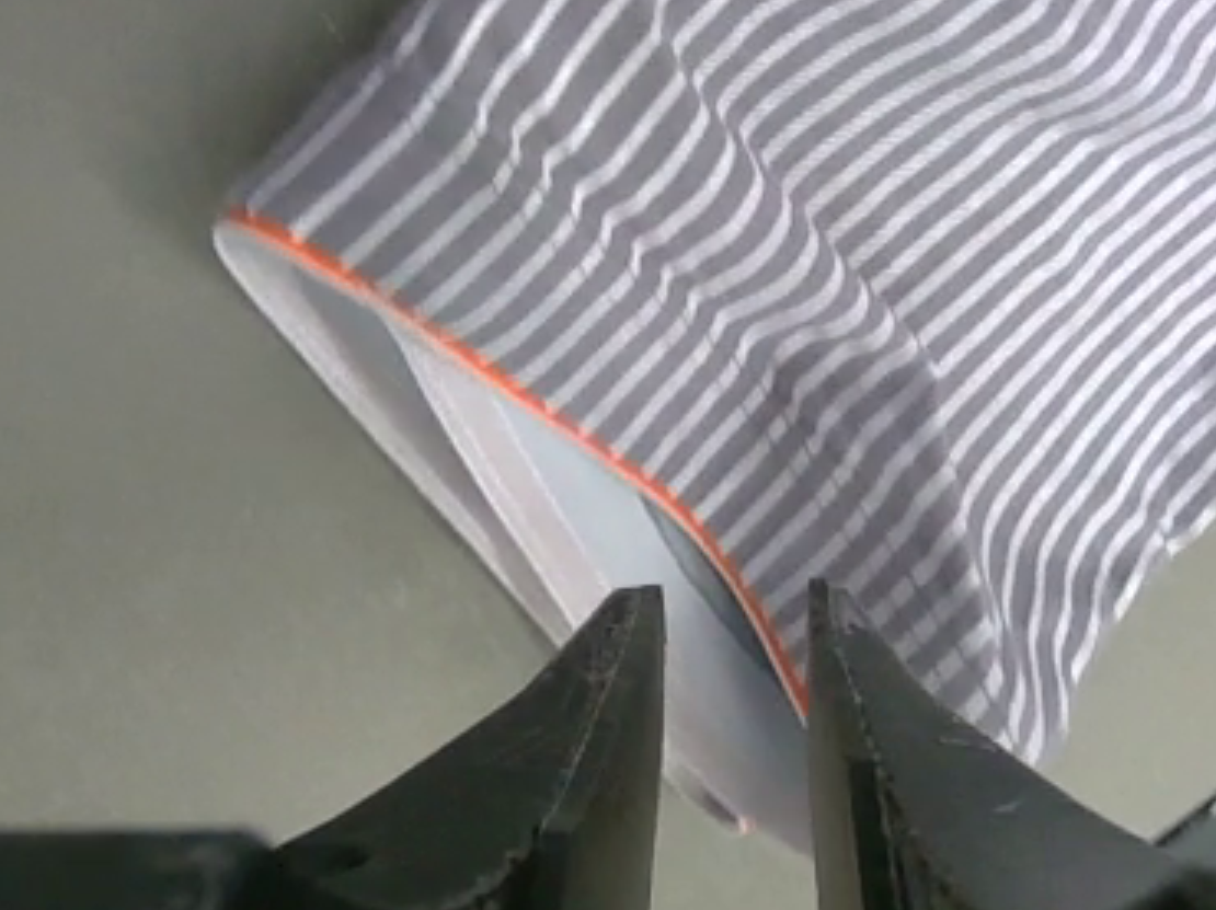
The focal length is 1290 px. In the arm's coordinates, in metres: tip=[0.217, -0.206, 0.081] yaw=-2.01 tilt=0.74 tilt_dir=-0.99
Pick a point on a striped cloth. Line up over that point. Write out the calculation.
Striped cloth: pixel (1020, 90)
Where the gripper would land: (555, 479)
Error right in the image ~ 0.087 m
Error up in the image ~ 0.061 m
Image right, in the arm's axes = (cos(yaw), sin(yaw)) = (cos(-2.01), sin(-2.01)) = (-0.425, -0.905)
Image up, in the arm's axes = (-sin(yaw), cos(yaw)) = (0.905, -0.425)
Move = error right * image right + error up * image up = 0.087 * (-0.425, -0.905) + 0.061 * (0.905, -0.425) = (0.018, -0.105) m
Goal = tip + move = (0.217, -0.206) + (0.018, -0.105) = (0.235, -0.311) m
Length of the move = sqrt(0.018**2 + (-0.105)**2) = 0.107 m
Lined up before moving (within 0.02 m)? 0.107 >= 0.02, so no
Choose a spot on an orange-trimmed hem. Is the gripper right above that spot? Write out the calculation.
Orange-trimmed hem: pixel (267, 231)
Where the gripper would land: (555, 479)
Error right in the image ~ -0.041 m
Error up in the image ~ 0.042 m
Image right, in the arm's axes = (cos(yaw), sin(yaw)) = (cos(-2.01), sin(-2.01)) = (-0.425, -0.905)
Image up, in the arm's axes = (-sin(yaw), cos(yaw)) = (0.905, -0.425)
Move = error right * image right + error up * image up = -0.041 * (-0.425, -0.905) + 0.042 * (0.905, -0.425) = (0.055, 0.019) m
Goal = tip + move = (0.217, -0.206) + (0.055, 0.019) = (0.272, -0.187) m
Length of the move = sqrt(0.055**2 + 0.019**2) = 0.058 m
Lined up (within 0.02 m)? 0.058 >= 0.02, so no
